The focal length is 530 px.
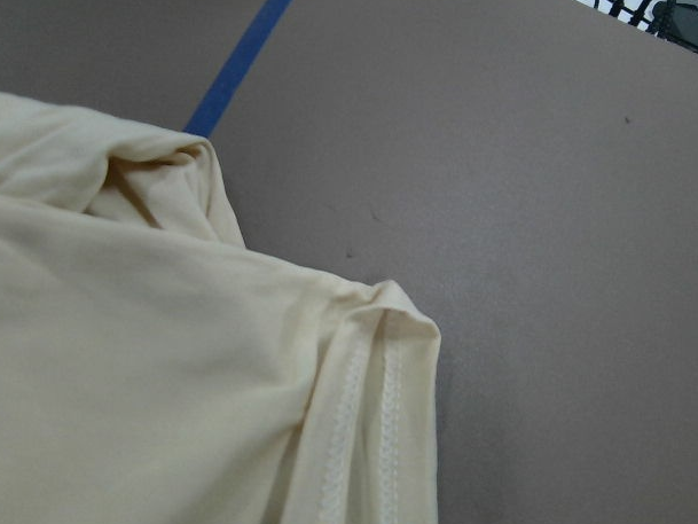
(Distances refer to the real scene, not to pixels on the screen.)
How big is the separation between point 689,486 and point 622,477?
29mm

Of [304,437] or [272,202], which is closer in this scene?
[304,437]

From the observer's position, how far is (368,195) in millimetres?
219

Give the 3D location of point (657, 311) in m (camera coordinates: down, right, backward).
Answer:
(0.021, 0.134, -0.229)

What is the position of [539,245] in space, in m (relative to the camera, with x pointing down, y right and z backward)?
(-0.007, 0.082, -0.229)

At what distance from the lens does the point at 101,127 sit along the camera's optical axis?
0.19 m

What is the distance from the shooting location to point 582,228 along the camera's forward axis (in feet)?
0.78

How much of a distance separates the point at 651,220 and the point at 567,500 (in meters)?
0.14

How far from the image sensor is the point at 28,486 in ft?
0.48

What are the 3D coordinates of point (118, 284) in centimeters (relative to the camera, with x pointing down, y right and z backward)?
(0.8, -7.6, -17.5)

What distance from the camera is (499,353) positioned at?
203mm

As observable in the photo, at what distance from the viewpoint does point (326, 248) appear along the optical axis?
205mm

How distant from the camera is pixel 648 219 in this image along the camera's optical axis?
0.25 m

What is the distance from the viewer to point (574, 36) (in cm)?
29.5

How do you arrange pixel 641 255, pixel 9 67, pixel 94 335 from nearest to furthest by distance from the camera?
pixel 94 335, pixel 9 67, pixel 641 255

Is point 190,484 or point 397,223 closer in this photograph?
point 190,484

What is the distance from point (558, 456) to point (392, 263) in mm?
93

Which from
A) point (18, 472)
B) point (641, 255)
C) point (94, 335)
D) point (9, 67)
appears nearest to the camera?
point (18, 472)

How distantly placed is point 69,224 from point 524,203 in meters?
0.18

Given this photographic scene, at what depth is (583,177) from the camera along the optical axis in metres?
0.25

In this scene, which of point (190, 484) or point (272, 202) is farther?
point (272, 202)

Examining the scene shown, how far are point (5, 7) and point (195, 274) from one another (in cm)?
14.6

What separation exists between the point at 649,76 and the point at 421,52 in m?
0.14
